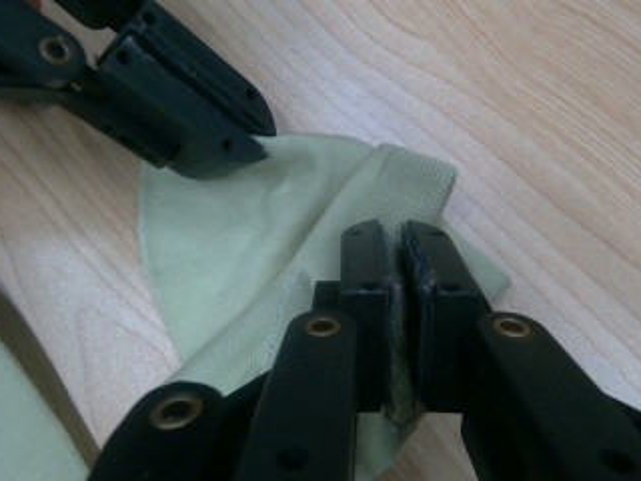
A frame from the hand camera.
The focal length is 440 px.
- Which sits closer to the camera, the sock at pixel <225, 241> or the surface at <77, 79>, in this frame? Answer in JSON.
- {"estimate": "surface at <77, 79>"}
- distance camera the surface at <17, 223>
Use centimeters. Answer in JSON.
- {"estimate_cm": 12.5}
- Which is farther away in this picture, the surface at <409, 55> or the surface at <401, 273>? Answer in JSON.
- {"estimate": "surface at <409, 55>"}
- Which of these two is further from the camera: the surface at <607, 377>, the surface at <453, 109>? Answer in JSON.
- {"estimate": "surface at <453, 109>"}
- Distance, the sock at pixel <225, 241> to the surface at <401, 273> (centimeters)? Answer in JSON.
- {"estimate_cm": 4.4}
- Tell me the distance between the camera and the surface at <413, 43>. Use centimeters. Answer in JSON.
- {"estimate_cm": 14.1}
